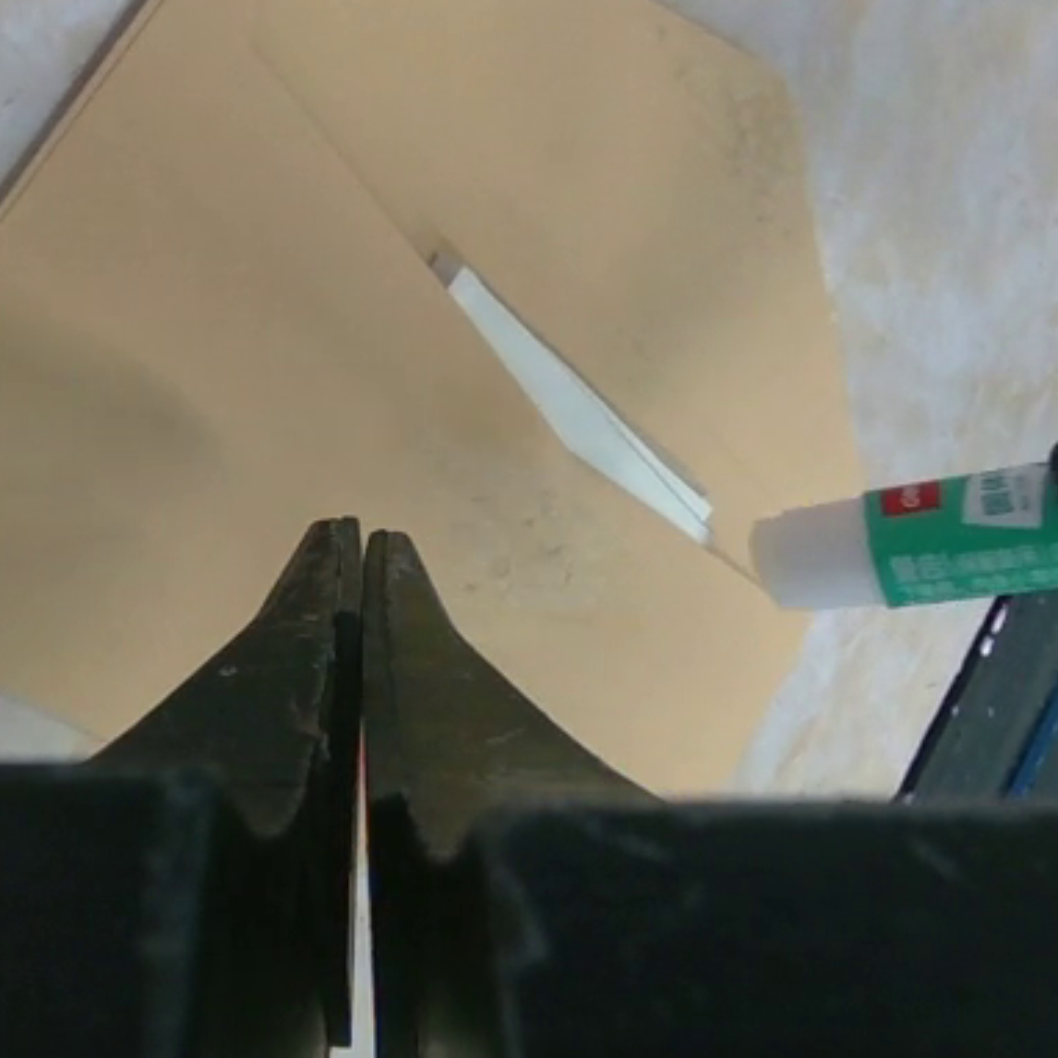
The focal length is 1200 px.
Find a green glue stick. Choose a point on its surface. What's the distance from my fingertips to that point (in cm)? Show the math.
Where the fingertips would meet: at (357, 563), depth ≈ 14.9 cm
Green glue stick: at (954, 538), depth ≈ 18.3 cm
Ahead = object depth - fingertip depth = 18.3 - 14.9 = 3.4 cm
Right of the fingertips ≈ 9.1 cm
Down from the fingertips ≈ 0.1 cm
Distance = √(ahead² + right² + down²) = √(3.4² + 9.1² + 0.1²) = 9.7 cm
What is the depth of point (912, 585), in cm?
18.7
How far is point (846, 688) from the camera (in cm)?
31.6
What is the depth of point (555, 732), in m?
0.083
